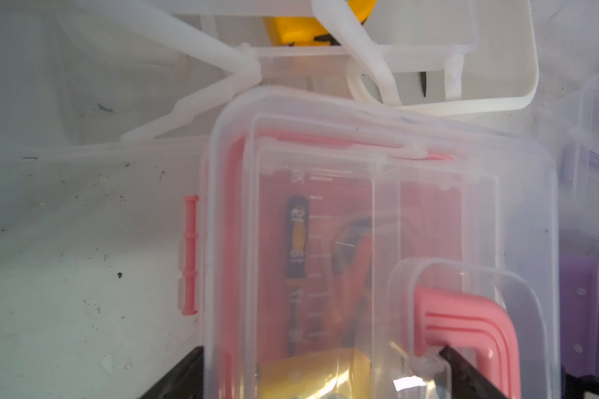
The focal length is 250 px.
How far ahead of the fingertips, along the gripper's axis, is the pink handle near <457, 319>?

0.6 cm from the fingertips.

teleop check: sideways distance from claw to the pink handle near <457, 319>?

Around 4.9 cm right.

